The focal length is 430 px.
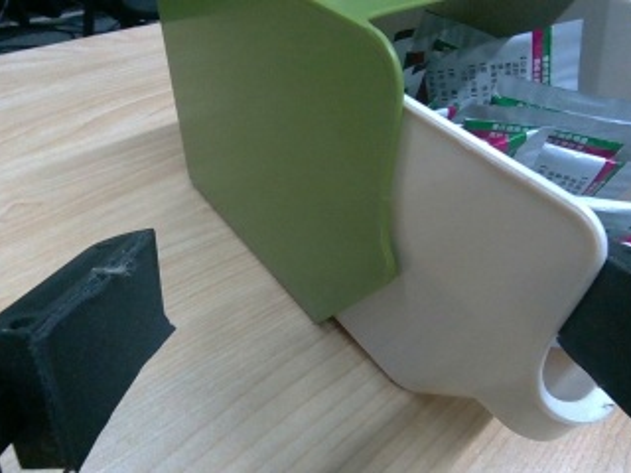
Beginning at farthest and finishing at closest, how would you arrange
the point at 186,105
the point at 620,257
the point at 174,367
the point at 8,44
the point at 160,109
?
the point at 8,44
the point at 160,109
the point at 186,105
the point at 174,367
the point at 620,257

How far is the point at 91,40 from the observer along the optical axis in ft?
1.201

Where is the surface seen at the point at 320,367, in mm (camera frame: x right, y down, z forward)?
(2, 54, 177)

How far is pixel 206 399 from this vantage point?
0.165 meters

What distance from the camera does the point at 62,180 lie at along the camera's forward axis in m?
0.244

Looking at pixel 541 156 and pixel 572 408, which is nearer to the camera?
pixel 572 408

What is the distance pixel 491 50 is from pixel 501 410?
13.1cm

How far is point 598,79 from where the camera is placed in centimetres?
17.5

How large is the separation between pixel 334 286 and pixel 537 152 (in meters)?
0.086

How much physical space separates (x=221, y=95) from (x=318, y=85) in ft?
0.209

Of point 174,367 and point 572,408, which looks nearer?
point 572,408

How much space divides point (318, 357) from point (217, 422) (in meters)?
0.047

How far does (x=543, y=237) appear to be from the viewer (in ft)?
0.248

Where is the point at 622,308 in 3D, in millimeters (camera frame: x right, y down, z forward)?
(50, 12, 69)

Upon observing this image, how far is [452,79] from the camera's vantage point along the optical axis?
16.9cm

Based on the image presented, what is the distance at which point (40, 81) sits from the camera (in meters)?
0.314

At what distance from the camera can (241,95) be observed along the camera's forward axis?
0.503 feet

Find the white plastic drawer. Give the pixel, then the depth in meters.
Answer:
[493,286], 0.090 meters
